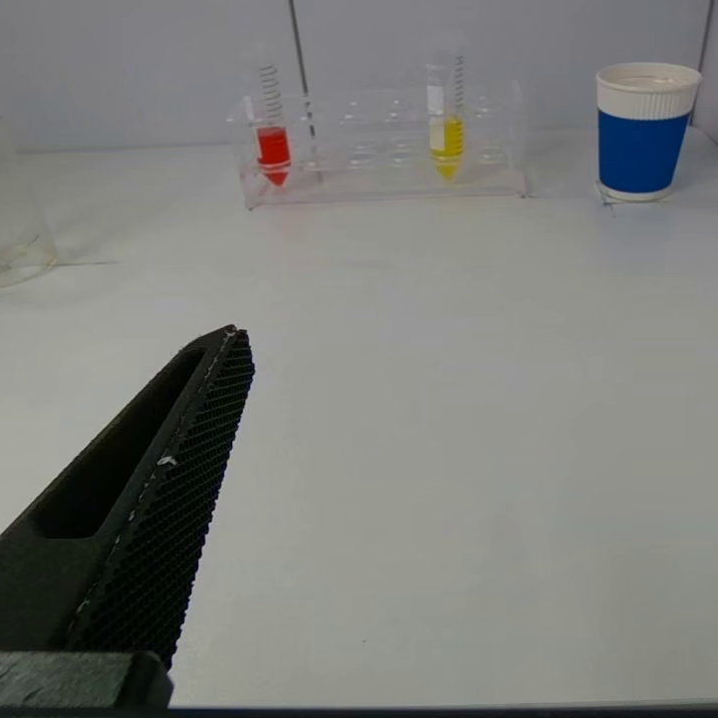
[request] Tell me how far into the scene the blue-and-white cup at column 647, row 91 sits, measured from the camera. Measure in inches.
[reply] 18.2 inches
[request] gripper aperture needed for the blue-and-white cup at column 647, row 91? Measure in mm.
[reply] 63 millimetres
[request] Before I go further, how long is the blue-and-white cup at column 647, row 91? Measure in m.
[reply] 0.110 metres
